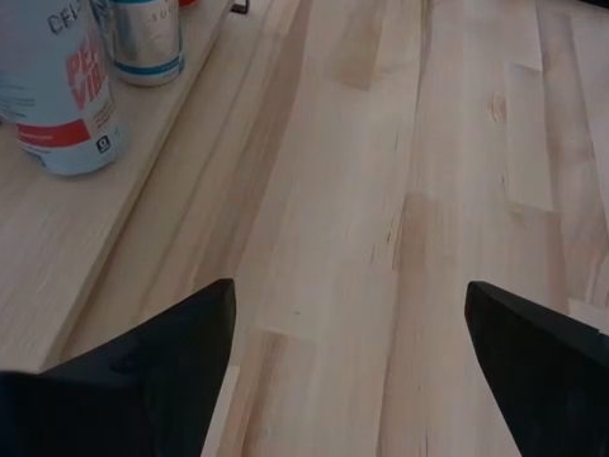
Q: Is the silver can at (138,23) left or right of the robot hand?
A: left
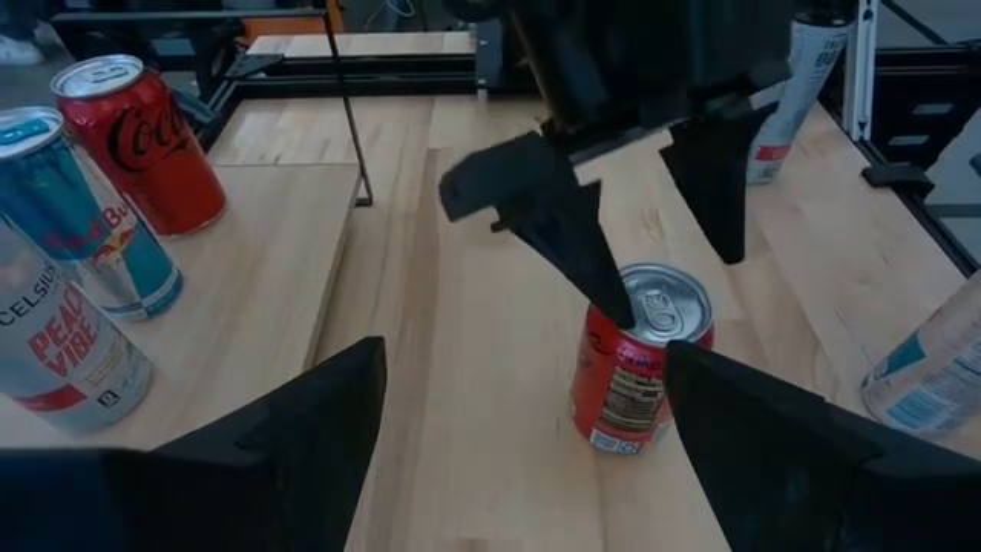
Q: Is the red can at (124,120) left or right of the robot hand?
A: left
